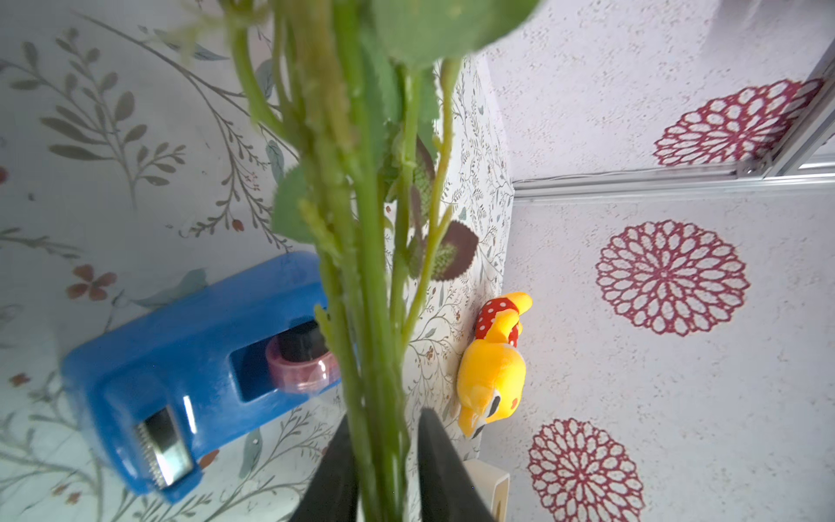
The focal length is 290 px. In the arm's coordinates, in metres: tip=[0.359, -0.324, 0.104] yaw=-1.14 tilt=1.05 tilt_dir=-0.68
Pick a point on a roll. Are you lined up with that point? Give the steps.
Roll: at (300, 368)
Where the gripper would land if lowered vertically: (302, 384)
Offset right in the picture ≈ -0.001 m
Offset up in the picture ≈ 0.007 m
Picture right, in the arm's axes = (cos(yaw), sin(yaw)) = (cos(-1.14), sin(-1.14)) = (0.418, -0.909)
Picture up, in the arm's axes = (-sin(yaw), cos(yaw)) = (0.909, 0.418)
Move = offset right × picture right + offset up × picture up = -0.001 × (0.418, -0.909) + 0.007 × (0.909, 0.418) = (0.006, 0.004) m
Goal = tip + move = (0.359, -0.324) + (0.006, 0.004) = (0.365, -0.320) m
Distance to move = √(0.006² + 0.004²) = 0.007 m
Lined up (within 0.02 m)? 0.007 < 0.02, so yes
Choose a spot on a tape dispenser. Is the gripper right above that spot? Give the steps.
Tape dispenser: at (194, 357)
Where the gripper would land if lowered vertically: (302, 384)
Offset right in the picture ≈ -0.032 m
Offset up in the picture ≈ 0.018 m
Picture right, in the arm's axes = (cos(yaw), sin(yaw)) = (cos(-1.14), sin(-1.14)) = (0.418, -0.909)
Picture up, in the arm's axes = (-sin(yaw), cos(yaw)) = (0.909, 0.418)
Move = offset right × picture right + offset up × picture up = -0.032 × (0.418, -0.909) + 0.018 × (0.909, 0.418) = (0.003, 0.037) m
Goal = tip + move = (0.359, -0.324) + (0.003, 0.037) = (0.362, -0.287) m
Distance to move = √(0.003² + 0.037²) = 0.037 m
Lined up (within 0.02 m)? 0.037 ≥ 0.02, so no
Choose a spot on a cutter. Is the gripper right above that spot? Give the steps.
Cutter: at (162, 448)
Where the gripper would land if lowered vertically: (302, 384)
Offset right in the picture ≈ -0.045 m
Offset up in the picture ≈ -0.002 m
Picture right, in the arm's axes = (cos(yaw), sin(yaw)) = (cos(-1.14), sin(-1.14)) = (0.418, -0.909)
Picture up, in the arm's axes = (-sin(yaw), cos(yaw)) = (0.909, 0.418)
Move = offset right × picture right + offset up × picture up = -0.045 × (0.418, -0.909) + (-0.002) × (0.909, 0.418) = (-0.021, 0.040) m
Goal = tip + move = (0.359, -0.324) + (-0.021, 0.040) = (0.338, -0.284) m
Distance to move = √((-0.021)² + 0.040²) = 0.045 m
Lined up (within 0.02 m)? 0.045 ≥ 0.02, so no
